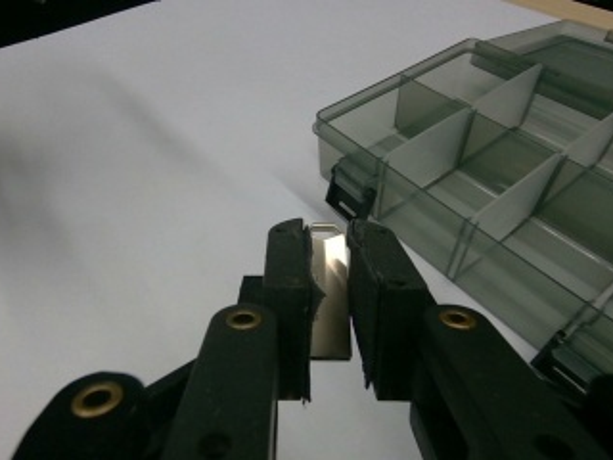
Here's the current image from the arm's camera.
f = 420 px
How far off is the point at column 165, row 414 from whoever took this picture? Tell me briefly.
0.063 m, roughly.
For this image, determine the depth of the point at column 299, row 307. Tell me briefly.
About 0.074 m from the camera.
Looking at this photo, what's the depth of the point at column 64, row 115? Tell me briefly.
The point at column 64, row 115 sits about 0.298 m away.
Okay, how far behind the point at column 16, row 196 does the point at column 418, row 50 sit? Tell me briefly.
Estimated 0.094 m.
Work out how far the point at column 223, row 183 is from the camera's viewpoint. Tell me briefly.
I'd say 0.244 m.
